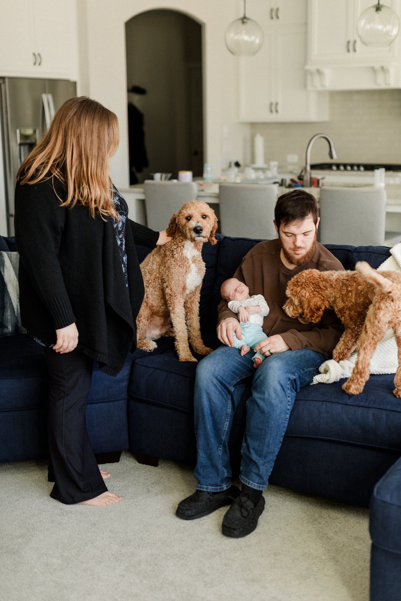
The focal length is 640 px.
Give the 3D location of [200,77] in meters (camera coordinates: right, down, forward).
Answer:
(0.00, -2.81, 8.08)

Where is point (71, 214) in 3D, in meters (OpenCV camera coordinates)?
(-0.38, -0.25, 1.89)

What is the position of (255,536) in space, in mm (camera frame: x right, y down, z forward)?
(170, 733, 1993)

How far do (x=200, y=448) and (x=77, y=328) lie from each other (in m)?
0.56

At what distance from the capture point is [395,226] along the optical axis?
4277 mm

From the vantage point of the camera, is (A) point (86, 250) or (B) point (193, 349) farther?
(B) point (193, 349)

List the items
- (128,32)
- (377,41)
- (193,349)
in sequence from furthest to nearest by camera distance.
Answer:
(128,32)
(377,41)
(193,349)

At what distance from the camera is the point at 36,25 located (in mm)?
4910

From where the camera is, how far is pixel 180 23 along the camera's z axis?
790 cm

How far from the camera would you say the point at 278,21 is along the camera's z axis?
6.19m

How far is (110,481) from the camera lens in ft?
7.75

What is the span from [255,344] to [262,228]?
6.53 ft

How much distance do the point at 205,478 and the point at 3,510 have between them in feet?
2.30

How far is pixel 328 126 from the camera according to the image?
21.3 ft

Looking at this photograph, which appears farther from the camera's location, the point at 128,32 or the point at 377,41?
the point at 128,32

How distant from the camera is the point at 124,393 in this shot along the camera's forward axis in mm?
2377

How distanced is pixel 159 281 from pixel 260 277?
1.38 feet

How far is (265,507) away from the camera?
2.16m

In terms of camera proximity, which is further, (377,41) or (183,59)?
(183,59)

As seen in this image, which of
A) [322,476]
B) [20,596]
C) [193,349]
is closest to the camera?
[20,596]

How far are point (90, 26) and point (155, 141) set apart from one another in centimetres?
280

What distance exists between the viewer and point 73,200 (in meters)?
1.88

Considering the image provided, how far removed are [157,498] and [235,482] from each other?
0.30 m
